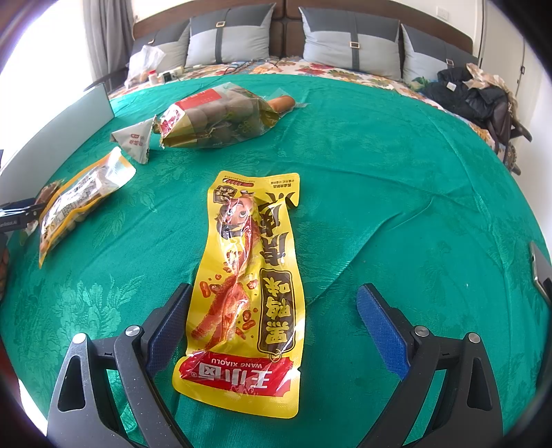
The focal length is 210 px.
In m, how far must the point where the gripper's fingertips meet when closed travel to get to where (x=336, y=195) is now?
0.084

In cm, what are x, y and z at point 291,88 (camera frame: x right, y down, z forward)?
(3.4, -26.0, 33.4)

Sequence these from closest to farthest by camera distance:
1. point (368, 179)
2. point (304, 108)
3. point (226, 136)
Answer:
point (368, 179), point (226, 136), point (304, 108)

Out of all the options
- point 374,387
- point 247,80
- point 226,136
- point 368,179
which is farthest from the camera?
point 247,80

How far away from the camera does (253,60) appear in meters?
0.900

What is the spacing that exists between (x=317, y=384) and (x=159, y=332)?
0.078 m

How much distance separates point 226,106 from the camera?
173 millimetres

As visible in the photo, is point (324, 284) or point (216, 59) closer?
point (324, 284)

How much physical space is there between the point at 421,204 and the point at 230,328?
0.176 meters

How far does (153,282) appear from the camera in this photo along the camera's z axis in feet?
0.390

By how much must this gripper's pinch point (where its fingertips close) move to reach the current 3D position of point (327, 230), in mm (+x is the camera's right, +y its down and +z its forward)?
(36, -35, 10)

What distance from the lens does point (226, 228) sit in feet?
0.433

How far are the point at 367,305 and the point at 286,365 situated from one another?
50 mm

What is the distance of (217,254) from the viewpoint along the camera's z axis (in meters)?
0.123

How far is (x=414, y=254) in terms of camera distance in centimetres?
12.5

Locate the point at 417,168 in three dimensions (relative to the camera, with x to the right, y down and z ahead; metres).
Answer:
(0.156, -0.065, 0.184)

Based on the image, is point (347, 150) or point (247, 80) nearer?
point (347, 150)

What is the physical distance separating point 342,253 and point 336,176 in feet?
0.246

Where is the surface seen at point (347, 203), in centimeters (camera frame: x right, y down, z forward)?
(5.7, -1.9, 15.4)

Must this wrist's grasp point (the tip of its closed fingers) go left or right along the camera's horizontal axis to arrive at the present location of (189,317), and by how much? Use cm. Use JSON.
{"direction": "left", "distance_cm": 4.5}

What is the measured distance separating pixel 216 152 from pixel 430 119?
1.312ft

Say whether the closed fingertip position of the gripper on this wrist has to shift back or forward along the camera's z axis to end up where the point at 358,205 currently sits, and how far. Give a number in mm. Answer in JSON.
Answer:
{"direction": "forward", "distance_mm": 24}

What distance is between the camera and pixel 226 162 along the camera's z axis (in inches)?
7.48

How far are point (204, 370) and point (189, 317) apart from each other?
30 mm

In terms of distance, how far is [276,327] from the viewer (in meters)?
0.097

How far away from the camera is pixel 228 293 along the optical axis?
4.19 inches
